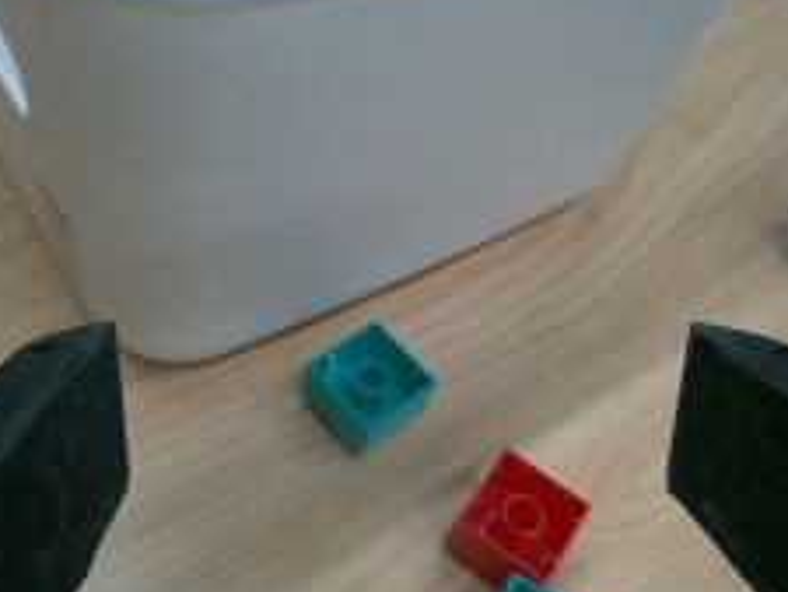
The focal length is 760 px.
Carrying the red plastic brick at 520,523 to the teal plastic brick at 369,387 means a horizontal move to the left in the frame.
Vertical direction in the photo, the teal plastic brick at 369,387 to the red plastic brick at 520,523: down.
